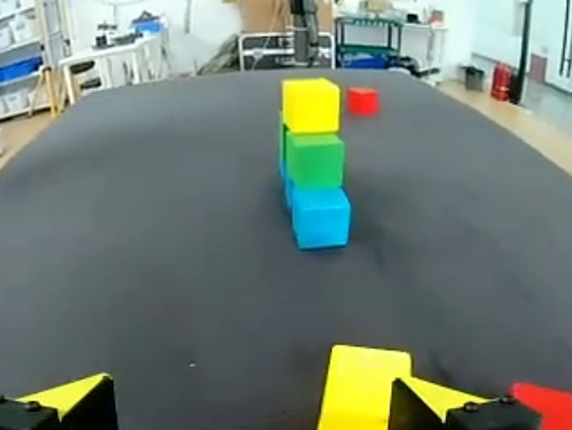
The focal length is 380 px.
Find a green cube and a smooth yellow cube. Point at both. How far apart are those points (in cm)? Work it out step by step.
Green cube: pixel (316, 156), depth ≈ 22.2 cm
Smooth yellow cube: pixel (359, 376), depth ≈ 12.2 cm
Difference across the image ≈ 9.8 cm
Depth difference = 22.2 - 12.2 = 10.0 cm
Total distance = √(difference across the image² + depth difference²) = √(9.8² + 10.0²) = 14.0 cm
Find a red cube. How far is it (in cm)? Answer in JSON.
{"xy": [359, 98], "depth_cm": 45.2}
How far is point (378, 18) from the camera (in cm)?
361.4
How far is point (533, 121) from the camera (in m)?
3.044
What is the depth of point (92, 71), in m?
3.412
